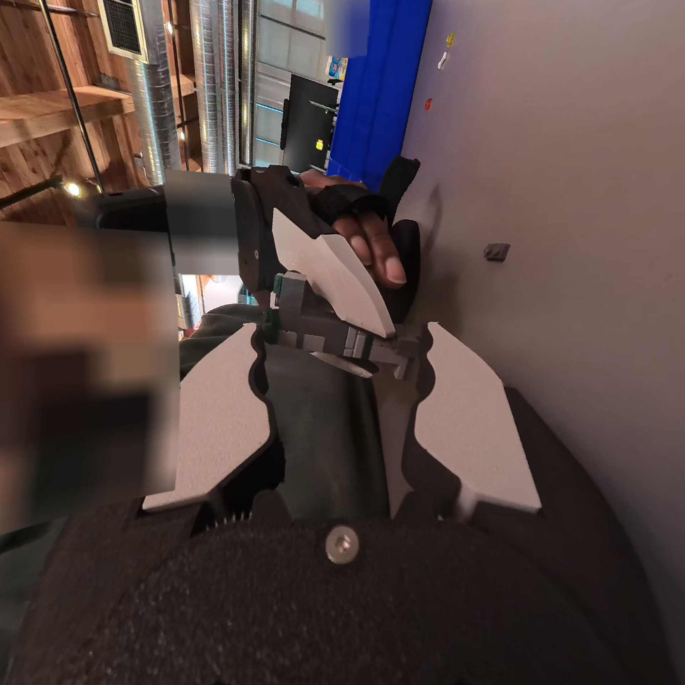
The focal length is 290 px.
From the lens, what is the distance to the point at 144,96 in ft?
9.531

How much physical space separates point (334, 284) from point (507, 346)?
0.090m

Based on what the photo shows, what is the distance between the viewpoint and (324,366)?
34.0 cm

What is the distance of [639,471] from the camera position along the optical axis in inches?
3.20

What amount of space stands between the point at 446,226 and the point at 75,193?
4269 millimetres

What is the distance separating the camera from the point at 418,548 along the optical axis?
49 millimetres

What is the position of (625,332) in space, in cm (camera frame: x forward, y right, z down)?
(9.2, 9.1, -0.3)

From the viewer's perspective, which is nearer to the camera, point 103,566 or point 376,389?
point 103,566

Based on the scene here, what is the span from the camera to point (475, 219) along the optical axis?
192 mm

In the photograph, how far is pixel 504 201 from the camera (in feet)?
0.542

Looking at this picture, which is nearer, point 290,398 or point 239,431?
point 239,431

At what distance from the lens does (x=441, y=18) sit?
0.358 meters

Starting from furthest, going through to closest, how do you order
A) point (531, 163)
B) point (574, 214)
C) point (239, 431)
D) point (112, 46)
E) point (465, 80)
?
1. point (112, 46)
2. point (465, 80)
3. point (531, 163)
4. point (574, 214)
5. point (239, 431)

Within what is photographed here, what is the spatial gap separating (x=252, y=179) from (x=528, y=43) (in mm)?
184

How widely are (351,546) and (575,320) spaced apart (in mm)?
114

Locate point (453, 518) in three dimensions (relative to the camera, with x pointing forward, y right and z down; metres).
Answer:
(0.067, 0.026, 0.041)

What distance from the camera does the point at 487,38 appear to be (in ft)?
0.740
